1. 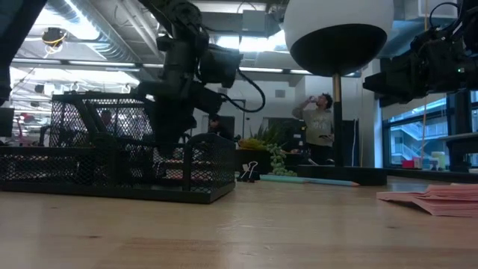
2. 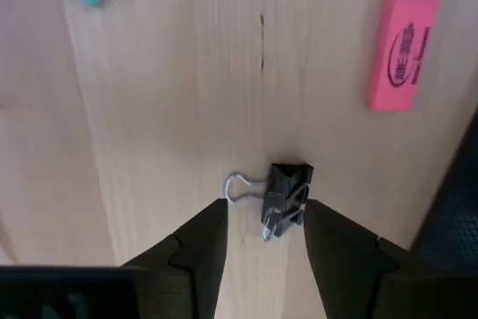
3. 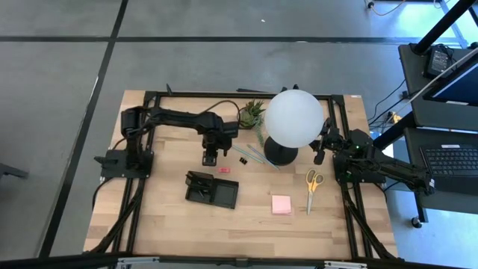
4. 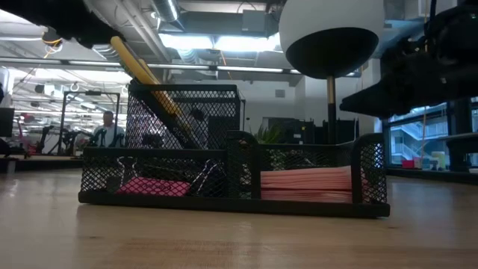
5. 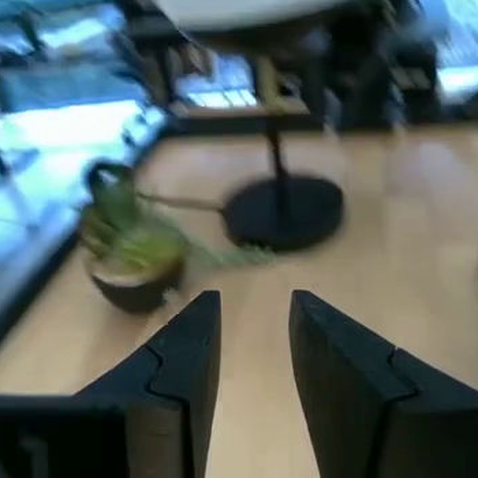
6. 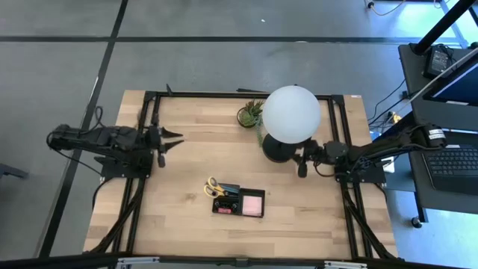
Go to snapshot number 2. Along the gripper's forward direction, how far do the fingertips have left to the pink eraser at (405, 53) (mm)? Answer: 34 mm.
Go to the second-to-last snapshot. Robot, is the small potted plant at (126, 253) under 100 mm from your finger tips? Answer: No.
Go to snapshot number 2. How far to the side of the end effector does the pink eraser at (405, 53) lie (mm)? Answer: 61 mm to the right.
